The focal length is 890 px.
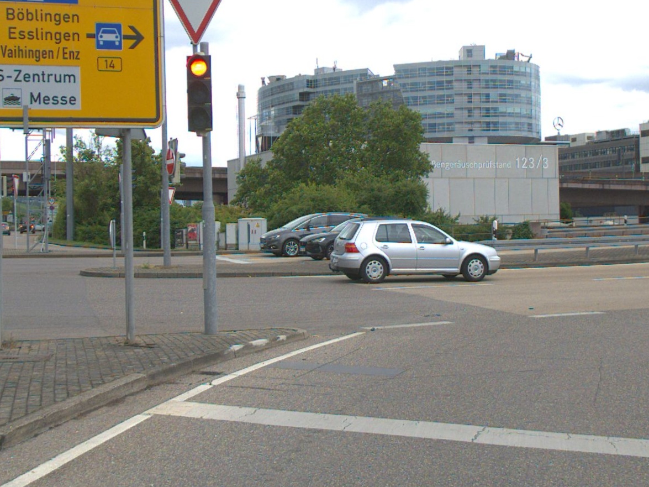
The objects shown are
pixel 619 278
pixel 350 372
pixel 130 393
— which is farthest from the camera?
pixel 619 278

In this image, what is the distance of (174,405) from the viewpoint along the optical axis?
282 inches

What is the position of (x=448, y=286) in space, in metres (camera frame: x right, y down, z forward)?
(2.79, 0.90, 20.03)

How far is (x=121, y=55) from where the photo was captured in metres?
10.1

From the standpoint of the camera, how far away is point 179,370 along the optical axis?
330 inches

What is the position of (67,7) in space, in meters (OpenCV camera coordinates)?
(-2.87, -2.51, 9.85)

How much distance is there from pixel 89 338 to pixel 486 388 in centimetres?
566

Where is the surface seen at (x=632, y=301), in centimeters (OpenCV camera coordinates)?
(566, 101, 1648)

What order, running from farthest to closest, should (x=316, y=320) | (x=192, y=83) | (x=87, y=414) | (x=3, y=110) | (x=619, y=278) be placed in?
(x=619, y=278), (x=316, y=320), (x=192, y=83), (x=3, y=110), (x=87, y=414)

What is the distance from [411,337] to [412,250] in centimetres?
939

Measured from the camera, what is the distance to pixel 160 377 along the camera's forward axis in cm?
800

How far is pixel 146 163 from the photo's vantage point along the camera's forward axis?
5654cm

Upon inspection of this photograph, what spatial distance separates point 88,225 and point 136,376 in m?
55.3

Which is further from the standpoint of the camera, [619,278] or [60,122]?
[619,278]

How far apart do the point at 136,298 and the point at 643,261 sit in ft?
57.0

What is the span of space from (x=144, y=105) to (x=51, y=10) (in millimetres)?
1435

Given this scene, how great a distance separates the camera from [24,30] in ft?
32.0

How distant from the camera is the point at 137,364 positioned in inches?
332

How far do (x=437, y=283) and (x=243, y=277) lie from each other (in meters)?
5.19

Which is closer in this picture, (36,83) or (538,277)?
(36,83)

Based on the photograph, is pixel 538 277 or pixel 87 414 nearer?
pixel 87 414

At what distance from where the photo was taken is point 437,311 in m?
14.9

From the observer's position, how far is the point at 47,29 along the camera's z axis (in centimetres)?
981
